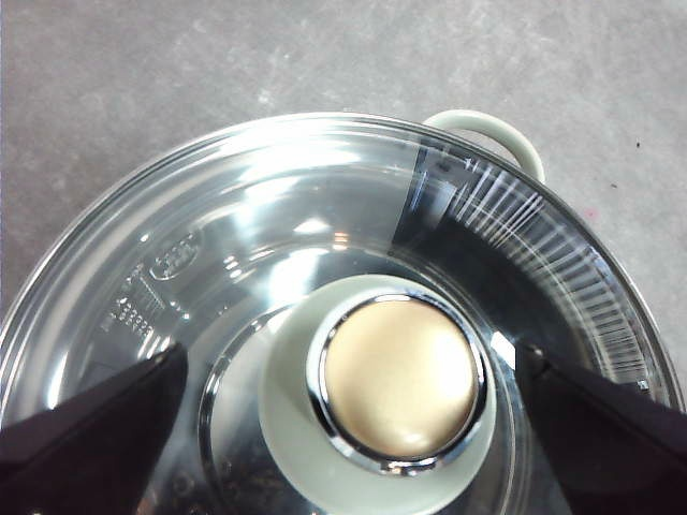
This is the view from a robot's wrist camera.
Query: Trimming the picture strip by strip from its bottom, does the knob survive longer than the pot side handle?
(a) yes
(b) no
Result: b
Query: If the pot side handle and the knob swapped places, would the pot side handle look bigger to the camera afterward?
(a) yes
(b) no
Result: a
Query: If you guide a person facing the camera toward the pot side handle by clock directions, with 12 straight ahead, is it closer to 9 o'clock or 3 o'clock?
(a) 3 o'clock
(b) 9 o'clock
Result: b
